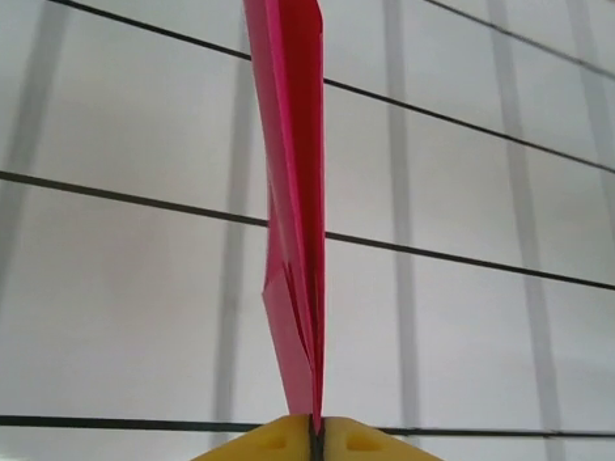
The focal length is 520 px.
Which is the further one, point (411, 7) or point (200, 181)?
point (411, 7)

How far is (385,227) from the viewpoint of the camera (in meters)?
0.298

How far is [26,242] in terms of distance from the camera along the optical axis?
0.219 m

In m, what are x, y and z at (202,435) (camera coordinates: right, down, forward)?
(-0.046, 0.089, 0.219)

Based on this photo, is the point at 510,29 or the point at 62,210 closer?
the point at 62,210

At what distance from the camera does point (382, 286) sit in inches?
11.17

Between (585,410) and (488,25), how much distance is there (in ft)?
0.953

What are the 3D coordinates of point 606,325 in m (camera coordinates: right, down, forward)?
(0.204, 0.065, 0.346)

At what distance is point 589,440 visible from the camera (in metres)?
0.306

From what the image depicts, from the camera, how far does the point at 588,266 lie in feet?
1.179

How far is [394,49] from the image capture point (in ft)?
1.156

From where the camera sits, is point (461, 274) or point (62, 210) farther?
point (461, 274)

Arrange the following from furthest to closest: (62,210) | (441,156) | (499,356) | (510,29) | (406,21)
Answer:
1. (510,29)
2. (406,21)
3. (441,156)
4. (499,356)
5. (62,210)

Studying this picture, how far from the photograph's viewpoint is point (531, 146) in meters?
0.380

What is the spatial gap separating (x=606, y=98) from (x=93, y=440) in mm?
459

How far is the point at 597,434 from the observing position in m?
0.310

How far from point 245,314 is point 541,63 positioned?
1.073ft

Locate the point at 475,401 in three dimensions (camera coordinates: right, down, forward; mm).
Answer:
(94, 95, 283)

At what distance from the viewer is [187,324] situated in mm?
234

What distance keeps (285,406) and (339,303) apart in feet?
0.198

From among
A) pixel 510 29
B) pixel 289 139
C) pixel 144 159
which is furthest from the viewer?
pixel 510 29

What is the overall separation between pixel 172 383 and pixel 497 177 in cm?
25.0

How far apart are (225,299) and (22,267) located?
0.286ft
